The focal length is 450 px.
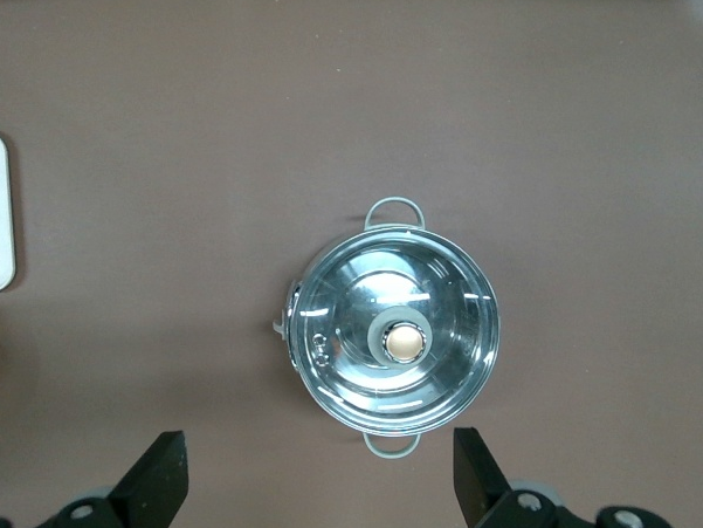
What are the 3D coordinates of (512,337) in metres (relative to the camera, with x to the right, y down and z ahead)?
(0.237, 0.108, 0.661)

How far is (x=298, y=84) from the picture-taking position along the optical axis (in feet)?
2.073

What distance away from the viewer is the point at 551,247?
662 mm

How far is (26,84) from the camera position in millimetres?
608

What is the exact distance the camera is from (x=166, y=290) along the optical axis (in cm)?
62.7

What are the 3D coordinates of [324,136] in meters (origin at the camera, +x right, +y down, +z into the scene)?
(-0.038, -0.178, 0.636)

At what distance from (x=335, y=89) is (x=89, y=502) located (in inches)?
24.02

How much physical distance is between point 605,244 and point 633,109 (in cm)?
20.1

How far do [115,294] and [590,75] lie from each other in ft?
2.447

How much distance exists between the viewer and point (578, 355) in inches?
26.32

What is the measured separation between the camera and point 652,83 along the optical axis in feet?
2.182

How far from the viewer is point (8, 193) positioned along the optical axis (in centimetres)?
60.8

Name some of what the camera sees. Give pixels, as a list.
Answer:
- glass lid (394, 336)

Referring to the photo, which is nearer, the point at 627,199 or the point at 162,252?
the point at 162,252

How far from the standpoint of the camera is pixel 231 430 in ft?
2.090

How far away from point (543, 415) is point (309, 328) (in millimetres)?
390
